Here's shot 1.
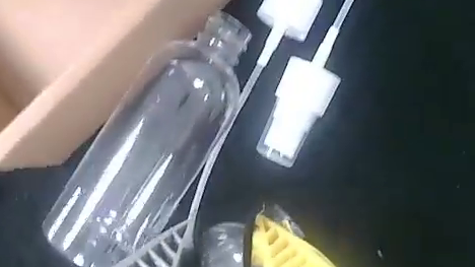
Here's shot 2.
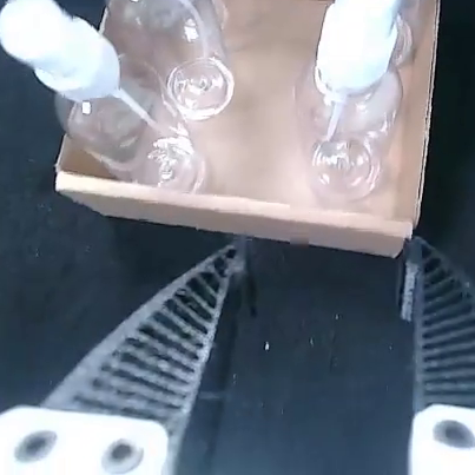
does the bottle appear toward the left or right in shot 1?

left

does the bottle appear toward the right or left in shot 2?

left

